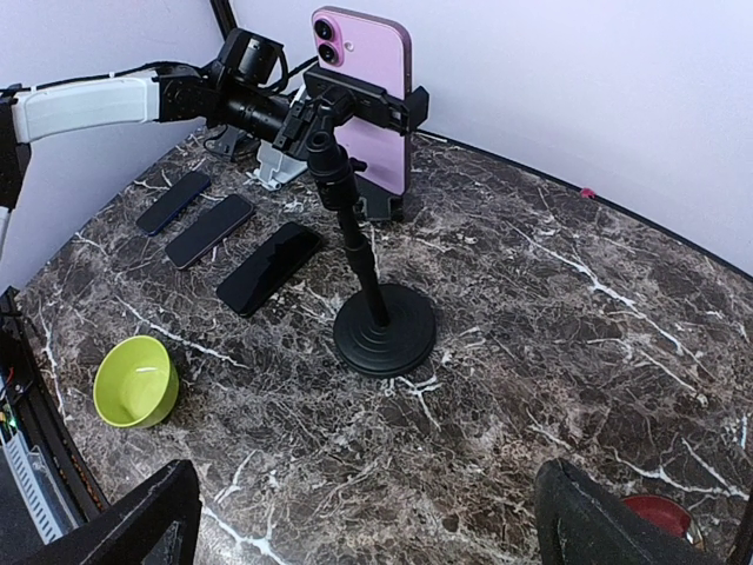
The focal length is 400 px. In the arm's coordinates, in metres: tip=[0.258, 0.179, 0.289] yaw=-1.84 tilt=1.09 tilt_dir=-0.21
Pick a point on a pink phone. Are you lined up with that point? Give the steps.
Pink phone: pixel (359, 46)
Where the gripper would land if it went straight down: (407, 526)
Offset right in the picture: about -0.001 m
Offset up in the picture: about 0.224 m
Picture right, in the arm's axes = (cos(yaw), sin(yaw)) = (cos(-1.84), sin(-1.84)) = (-0.266, -0.964)
Picture up, in the arm's axes = (-sin(yaw), cos(yaw)) = (0.964, -0.266)
Move = offset right * picture right + offset up * picture up = -0.001 * (-0.266, -0.964) + 0.224 * (0.964, -0.266) = (0.216, -0.059) m
New position = tip + move = (0.258, 0.179) + (0.216, -0.059) = (0.474, 0.120) m
Length of the move = sqrt(0.216^2 + (-0.059)^2) = 0.224 m
Lined up (within 0.02 m)? 0.224 >= 0.02, so no
